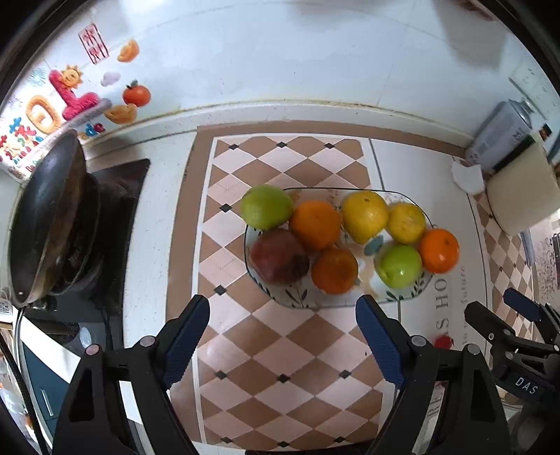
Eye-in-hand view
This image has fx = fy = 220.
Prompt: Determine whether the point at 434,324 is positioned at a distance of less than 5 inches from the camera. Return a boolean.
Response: false

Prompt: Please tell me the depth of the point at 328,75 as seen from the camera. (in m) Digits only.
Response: 0.272

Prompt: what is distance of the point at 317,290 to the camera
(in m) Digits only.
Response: 0.264

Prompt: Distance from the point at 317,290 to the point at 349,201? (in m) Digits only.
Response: 0.119

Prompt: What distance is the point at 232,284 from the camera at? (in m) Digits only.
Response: 0.280

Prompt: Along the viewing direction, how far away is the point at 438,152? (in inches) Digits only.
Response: 13.9

